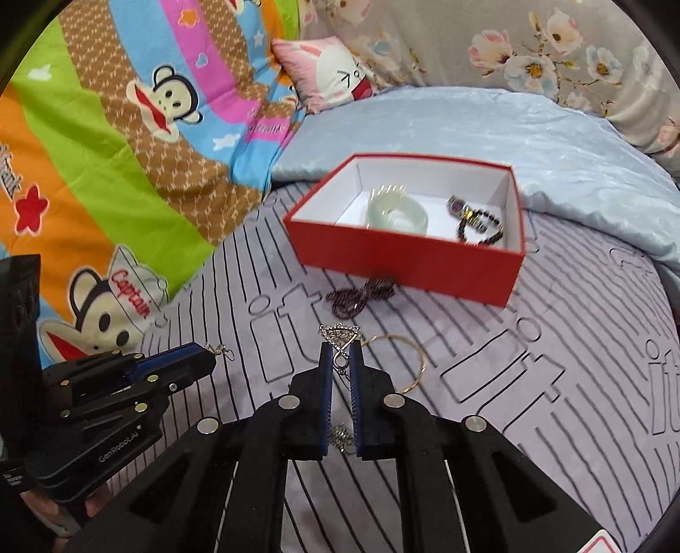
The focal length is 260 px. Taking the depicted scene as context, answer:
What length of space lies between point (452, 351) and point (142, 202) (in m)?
0.474

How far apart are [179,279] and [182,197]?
6.46 inches

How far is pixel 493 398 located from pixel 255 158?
0.555 meters

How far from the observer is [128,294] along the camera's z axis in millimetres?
288

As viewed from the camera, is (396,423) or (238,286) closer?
(396,423)

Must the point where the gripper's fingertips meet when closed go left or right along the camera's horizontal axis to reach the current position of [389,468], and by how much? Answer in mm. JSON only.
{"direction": "right", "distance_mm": 32}

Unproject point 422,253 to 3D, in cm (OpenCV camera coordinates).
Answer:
(6.6, -2.7, 20.9)

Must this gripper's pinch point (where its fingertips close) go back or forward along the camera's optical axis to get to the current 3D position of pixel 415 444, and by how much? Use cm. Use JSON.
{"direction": "back", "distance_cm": 7.6}

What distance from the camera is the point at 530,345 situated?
0.177 metres

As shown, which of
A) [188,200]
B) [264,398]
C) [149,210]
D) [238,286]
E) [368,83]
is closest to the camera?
[264,398]

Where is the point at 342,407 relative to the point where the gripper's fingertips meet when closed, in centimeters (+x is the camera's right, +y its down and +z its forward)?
(0.0, 5.6, 5.8)

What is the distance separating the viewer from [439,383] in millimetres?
181

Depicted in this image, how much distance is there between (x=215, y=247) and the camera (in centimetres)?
44.8

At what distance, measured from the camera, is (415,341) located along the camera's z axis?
20.9 centimetres

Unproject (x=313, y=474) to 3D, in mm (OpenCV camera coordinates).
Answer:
(-20, 136, 154)

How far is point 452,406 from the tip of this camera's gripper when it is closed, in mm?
102

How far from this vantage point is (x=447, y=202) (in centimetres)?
32.7

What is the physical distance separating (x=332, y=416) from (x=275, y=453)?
0.473 feet

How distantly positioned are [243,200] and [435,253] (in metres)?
0.406

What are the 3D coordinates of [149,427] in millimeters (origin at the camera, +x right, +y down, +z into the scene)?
(-85, 62, 81)

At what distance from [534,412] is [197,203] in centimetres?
57.2

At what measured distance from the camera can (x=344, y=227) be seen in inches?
8.98

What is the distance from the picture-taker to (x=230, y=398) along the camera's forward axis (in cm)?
20.7

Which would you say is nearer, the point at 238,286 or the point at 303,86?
the point at 238,286

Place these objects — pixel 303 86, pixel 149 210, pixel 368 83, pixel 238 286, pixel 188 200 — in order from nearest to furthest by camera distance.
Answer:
pixel 238 286 < pixel 149 210 < pixel 188 200 < pixel 303 86 < pixel 368 83

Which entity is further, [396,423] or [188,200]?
[188,200]

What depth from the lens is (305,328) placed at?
0.243m
